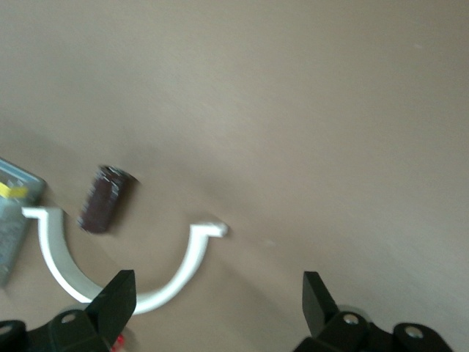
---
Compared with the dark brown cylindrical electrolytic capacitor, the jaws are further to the right in the image.
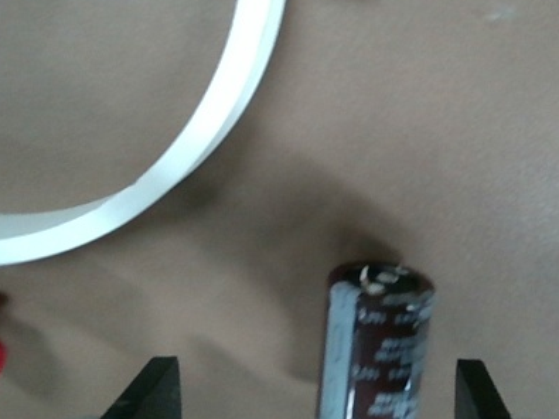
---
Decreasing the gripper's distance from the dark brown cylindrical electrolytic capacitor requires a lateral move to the right.
